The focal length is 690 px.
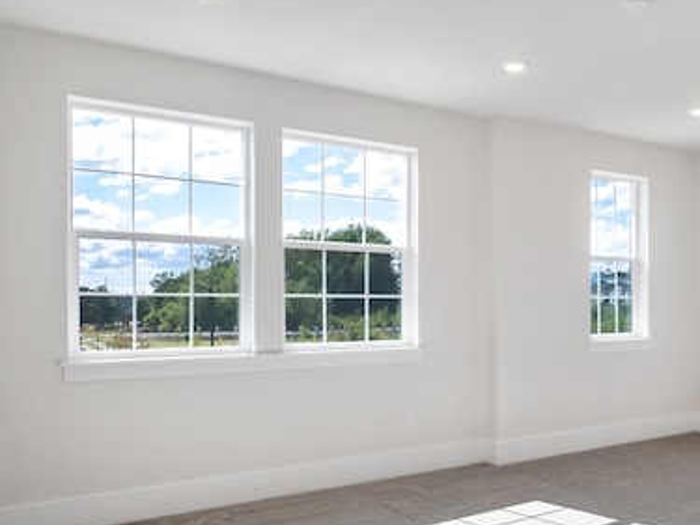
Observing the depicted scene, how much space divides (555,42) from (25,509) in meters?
3.93

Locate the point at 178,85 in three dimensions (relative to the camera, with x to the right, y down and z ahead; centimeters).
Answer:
(-102, -107, 454)

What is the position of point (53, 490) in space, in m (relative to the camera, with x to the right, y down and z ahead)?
(-1.63, 1.28, 4.02)

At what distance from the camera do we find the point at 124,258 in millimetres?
4414

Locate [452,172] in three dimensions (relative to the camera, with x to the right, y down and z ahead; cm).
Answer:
(82, -70, 546)

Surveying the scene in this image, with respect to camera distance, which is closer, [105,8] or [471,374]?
[105,8]

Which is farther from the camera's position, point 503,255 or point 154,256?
point 503,255

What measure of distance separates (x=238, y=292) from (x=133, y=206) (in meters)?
0.82

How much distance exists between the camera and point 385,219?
5.28 metres

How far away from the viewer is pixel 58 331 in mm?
4125

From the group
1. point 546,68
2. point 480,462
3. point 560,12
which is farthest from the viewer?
point 480,462

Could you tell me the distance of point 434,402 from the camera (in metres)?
5.23

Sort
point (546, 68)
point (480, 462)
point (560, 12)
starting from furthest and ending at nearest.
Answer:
point (480, 462), point (546, 68), point (560, 12)

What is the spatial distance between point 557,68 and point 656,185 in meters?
2.57

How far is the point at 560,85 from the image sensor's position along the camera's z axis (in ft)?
15.4

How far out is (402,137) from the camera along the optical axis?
17.3 ft

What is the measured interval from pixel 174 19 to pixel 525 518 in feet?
11.2

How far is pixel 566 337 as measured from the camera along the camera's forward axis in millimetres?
5723

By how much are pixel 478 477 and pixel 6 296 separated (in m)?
3.24

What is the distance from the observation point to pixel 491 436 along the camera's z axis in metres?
5.39

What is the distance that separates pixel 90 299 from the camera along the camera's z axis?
4.33 meters

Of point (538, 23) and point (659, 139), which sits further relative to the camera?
point (659, 139)

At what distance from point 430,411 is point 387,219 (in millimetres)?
1509
